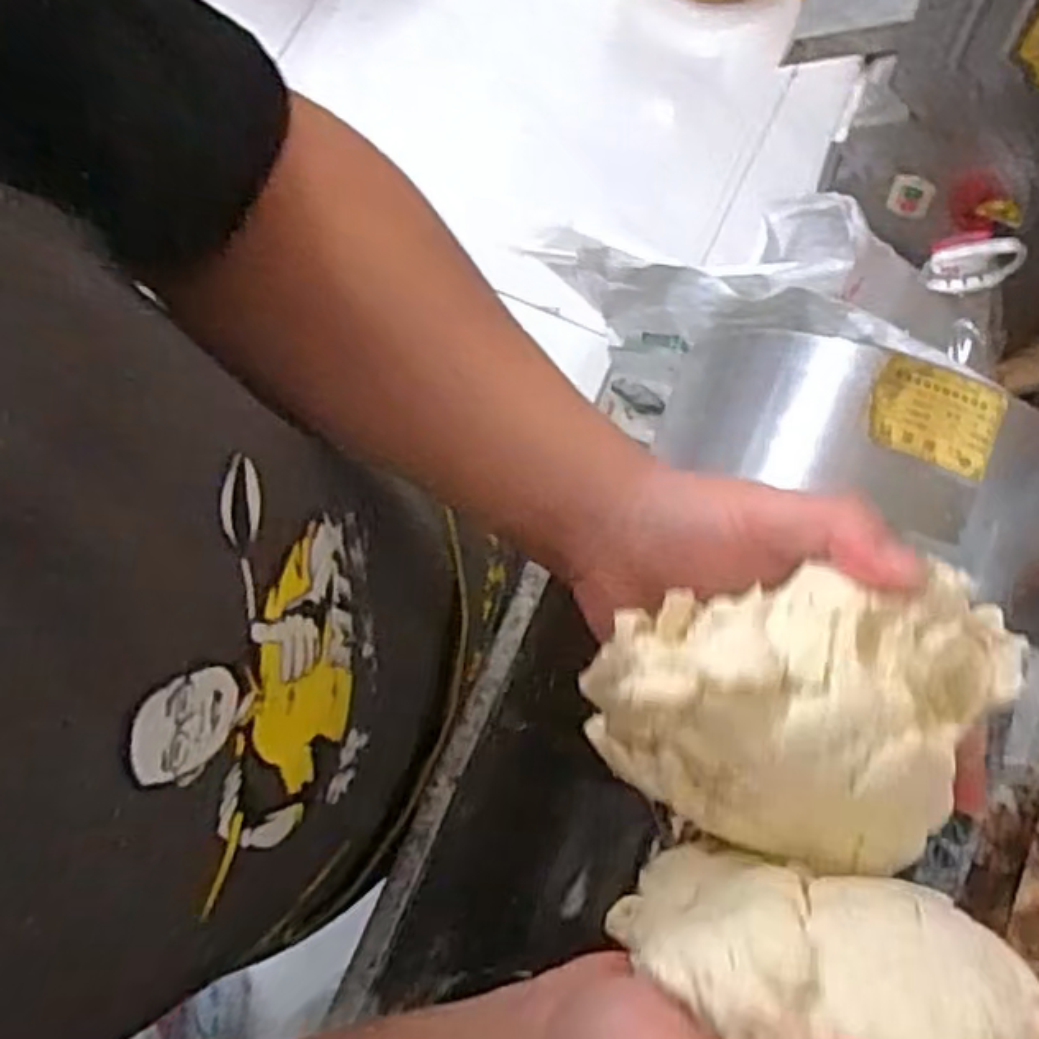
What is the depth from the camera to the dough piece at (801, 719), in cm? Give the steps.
Edges: (580, 682), (1024, 682)
Actual size across the line of sight ≈ 14.2 cm
Apparent size = 1024 - 580 = 444 px
Focal length ≈ 980 px
Distance from the camera = focal length * actual size / apparent size = 980 * 14.2 / 444 = 31.3 cm
